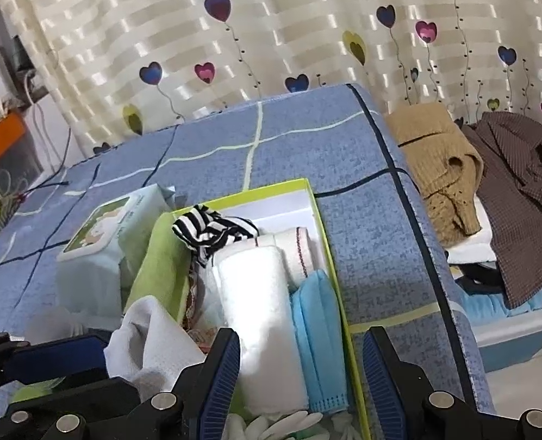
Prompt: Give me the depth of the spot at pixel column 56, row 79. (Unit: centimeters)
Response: roughly 57.0 centimeters

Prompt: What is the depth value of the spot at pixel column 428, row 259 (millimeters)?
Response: roughly 225 millimeters

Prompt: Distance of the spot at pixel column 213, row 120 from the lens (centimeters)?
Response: roughly 59.4 centimeters

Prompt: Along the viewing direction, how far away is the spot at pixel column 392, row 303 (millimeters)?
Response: roughly 215 millimeters

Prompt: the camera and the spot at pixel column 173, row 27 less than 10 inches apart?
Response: no

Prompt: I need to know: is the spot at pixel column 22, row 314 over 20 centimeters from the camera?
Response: yes

